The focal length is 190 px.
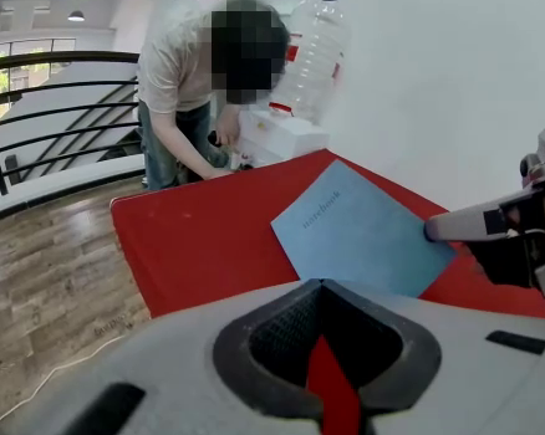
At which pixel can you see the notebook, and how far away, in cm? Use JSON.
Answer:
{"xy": [358, 234], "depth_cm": 19.6}

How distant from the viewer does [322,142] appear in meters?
0.736

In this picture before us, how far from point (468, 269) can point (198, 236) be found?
0.540 metres

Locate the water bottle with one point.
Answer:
(315, 55)

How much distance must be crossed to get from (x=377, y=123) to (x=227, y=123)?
0.601m

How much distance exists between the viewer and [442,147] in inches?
19.12

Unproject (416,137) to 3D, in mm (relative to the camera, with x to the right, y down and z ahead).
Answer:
(539, -300, 535)

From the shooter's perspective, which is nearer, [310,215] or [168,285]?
[168,285]

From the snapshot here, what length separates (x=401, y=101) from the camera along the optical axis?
1.695 ft

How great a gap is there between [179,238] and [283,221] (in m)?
0.146

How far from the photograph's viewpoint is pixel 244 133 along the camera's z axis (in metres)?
0.708

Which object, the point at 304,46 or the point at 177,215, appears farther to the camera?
the point at 304,46

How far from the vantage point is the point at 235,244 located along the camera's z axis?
270mm

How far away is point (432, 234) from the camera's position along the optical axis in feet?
0.428

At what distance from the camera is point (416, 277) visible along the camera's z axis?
0.146 metres

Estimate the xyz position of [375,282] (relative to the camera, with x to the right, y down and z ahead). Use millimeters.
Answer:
(103, 72, 174)

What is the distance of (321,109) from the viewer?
72.9 centimetres

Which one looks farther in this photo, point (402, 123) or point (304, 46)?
point (402, 123)

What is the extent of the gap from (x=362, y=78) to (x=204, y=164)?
2.372 feet
